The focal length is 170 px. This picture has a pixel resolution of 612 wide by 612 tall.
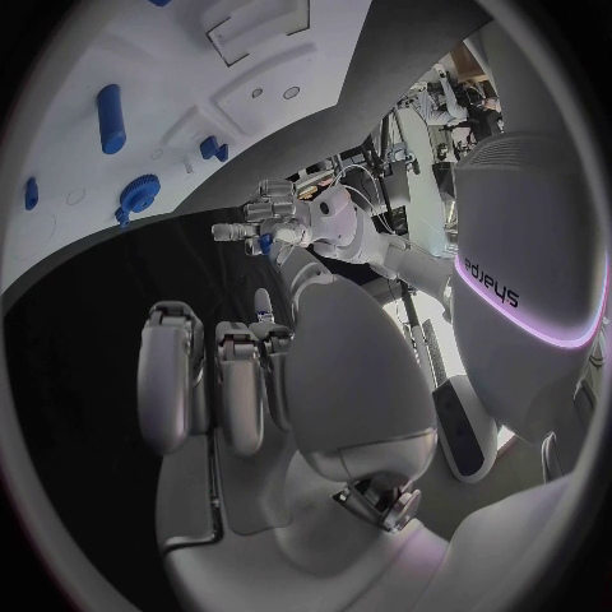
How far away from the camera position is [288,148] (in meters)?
0.372

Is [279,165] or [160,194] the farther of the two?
[279,165]

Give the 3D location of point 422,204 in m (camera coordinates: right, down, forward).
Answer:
(2.914, -1.956, 3.269)

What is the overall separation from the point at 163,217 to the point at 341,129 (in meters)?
0.483

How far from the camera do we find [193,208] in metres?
0.376

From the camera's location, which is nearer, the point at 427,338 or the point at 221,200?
the point at 221,200

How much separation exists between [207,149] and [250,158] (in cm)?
19.1

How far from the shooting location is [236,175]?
0.367m

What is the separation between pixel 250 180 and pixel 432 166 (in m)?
4.370

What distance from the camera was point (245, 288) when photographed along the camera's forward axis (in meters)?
1.443

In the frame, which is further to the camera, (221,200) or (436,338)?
(436,338)

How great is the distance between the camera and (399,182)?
1501 millimetres

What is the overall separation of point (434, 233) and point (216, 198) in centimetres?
499.6

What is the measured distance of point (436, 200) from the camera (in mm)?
3037

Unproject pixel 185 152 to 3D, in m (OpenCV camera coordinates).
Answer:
(-0.151, -0.158, 0.156)

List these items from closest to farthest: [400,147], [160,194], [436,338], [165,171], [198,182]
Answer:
[165,171], [160,194], [198,182], [436,338], [400,147]

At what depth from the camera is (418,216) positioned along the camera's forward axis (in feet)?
11.445

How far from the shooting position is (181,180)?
21.3cm

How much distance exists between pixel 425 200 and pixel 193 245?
4.595 meters

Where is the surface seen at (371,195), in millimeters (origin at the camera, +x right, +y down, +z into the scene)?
(648, -823, 1402)

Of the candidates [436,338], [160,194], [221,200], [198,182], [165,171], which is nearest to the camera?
[165,171]

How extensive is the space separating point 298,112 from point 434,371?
769mm

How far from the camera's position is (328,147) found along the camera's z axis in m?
0.488
